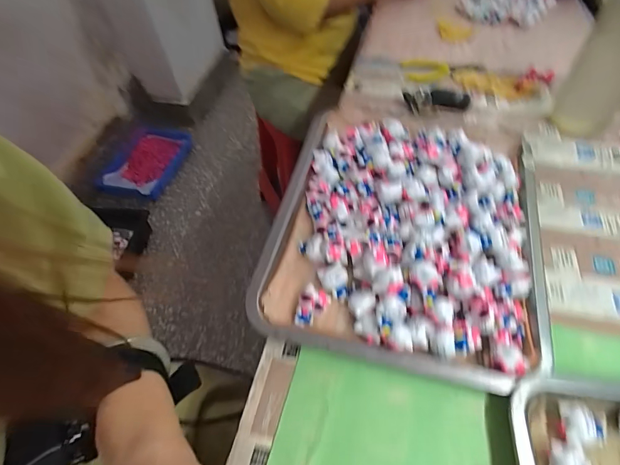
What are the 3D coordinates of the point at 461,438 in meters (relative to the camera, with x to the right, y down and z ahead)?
(0.113, 0.154, 0.264)

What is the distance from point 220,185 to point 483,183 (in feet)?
4.488

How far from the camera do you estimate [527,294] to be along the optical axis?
1.026ft

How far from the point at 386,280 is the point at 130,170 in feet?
5.630

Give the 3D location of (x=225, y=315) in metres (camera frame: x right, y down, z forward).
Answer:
(-0.270, 0.268, 1.192)

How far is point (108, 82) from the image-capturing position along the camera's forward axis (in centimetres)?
172.8

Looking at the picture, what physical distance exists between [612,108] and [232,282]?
1102 millimetres

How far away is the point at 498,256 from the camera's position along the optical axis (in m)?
0.330

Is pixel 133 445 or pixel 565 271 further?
pixel 565 271

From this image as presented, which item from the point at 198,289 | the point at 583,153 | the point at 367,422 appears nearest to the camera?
the point at 367,422

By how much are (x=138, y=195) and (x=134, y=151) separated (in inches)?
14.39

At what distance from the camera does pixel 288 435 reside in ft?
0.911

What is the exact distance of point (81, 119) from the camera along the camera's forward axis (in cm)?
178.5

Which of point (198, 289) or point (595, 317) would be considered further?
point (198, 289)

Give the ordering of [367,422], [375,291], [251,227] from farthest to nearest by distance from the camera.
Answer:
[251,227] > [375,291] > [367,422]

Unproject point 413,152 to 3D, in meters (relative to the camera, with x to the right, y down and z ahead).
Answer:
(0.117, -0.090, 0.402)

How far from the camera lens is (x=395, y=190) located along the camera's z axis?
371 millimetres

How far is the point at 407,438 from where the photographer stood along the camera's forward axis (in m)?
0.269

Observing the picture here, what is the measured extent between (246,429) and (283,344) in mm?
70

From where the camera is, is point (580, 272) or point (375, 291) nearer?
point (375, 291)

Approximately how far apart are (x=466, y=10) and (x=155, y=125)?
164.2 cm

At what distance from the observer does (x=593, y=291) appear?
0.334m

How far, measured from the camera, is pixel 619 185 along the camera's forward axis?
15.89 inches
